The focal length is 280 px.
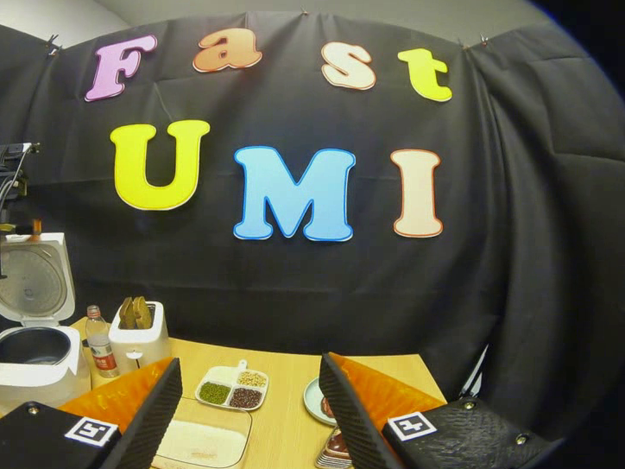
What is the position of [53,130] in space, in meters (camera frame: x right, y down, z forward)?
(-0.891, -0.459, 0.606)

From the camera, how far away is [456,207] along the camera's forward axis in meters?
0.822

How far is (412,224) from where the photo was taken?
0.803 m

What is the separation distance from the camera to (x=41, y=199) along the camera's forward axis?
621 millimetres

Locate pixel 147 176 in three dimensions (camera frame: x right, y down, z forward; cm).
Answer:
(-47.1, -20.0, 69.0)

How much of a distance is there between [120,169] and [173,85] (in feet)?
1.144

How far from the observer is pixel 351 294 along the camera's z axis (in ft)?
2.604

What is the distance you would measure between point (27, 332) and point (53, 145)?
75.5cm

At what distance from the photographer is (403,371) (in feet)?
2.036

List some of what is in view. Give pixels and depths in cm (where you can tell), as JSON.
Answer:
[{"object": "white toaster", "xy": [139, 335], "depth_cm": 46.2}, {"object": "rice cooker", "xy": [31, 361]}]

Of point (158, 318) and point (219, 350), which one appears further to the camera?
point (219, 350)

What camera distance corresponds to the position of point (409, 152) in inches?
31.14

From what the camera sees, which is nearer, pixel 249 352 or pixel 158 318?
pixel 158 318

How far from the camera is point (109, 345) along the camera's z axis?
0.457 metres

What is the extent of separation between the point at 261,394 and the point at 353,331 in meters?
0.383

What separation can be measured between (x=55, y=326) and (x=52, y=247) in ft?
0.720

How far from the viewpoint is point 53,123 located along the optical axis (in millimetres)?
601
